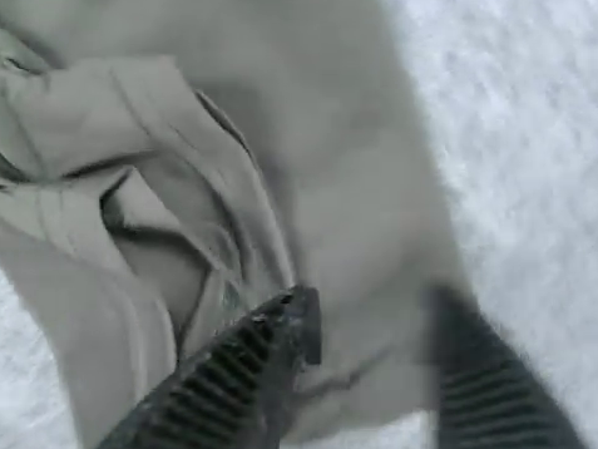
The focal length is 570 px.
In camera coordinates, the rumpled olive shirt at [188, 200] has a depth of 193 mm.
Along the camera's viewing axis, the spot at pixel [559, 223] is 215 mm out.
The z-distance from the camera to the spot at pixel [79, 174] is 188 mm.
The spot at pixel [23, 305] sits 201 mm from the camera.
